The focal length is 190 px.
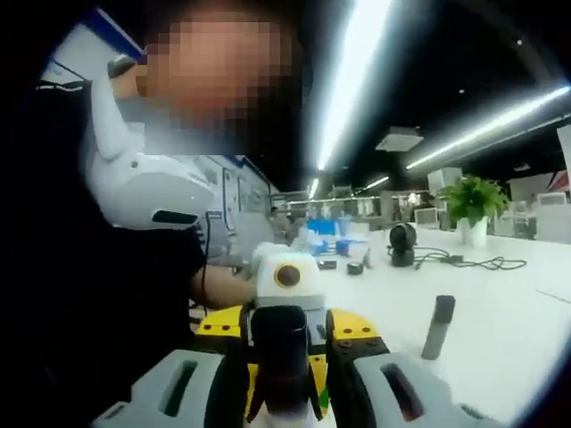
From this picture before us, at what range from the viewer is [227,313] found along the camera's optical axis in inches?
3.49

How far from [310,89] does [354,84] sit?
578mm

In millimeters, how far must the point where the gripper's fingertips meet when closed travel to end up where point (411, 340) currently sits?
197

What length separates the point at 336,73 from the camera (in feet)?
5.548

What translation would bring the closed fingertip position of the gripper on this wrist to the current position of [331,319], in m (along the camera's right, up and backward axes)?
(0.008, 0.002, 0.040)

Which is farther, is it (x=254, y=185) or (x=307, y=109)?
(x=254, y=185)

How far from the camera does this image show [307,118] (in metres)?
2.766

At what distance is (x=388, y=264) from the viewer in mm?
564

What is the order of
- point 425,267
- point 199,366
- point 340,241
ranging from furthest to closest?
point 340,241 → point 425,267 → point 199,366

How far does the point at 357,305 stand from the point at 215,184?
8.285 feet

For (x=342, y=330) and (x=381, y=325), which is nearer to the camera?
(x=342, y=330)

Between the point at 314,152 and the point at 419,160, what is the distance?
2645mm

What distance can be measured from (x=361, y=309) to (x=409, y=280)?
0.188m

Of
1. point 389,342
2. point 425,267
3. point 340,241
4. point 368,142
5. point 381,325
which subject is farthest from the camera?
point 368,142

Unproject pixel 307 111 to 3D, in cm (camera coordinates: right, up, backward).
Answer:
(20.1, 165.8, -258.4)

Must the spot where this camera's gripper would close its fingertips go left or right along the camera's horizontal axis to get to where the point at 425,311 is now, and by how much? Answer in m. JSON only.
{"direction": "right", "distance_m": 0.217}

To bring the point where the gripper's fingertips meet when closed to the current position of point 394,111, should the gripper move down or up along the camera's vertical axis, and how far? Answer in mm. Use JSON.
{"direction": "up", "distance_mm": 1781}

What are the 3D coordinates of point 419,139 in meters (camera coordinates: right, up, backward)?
(2.427, 1.540, -2.828)

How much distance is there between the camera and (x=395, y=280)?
0.419 m

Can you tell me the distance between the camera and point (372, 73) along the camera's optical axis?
1.636 m

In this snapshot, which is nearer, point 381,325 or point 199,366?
point 199,366

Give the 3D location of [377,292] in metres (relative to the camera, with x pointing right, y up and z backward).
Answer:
(0.188, -0.165, -0.374)

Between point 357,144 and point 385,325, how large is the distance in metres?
4.097

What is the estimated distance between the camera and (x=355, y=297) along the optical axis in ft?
1.204

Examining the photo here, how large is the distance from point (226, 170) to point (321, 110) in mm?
1764

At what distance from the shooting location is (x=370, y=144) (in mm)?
3608

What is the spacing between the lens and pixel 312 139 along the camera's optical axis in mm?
3517
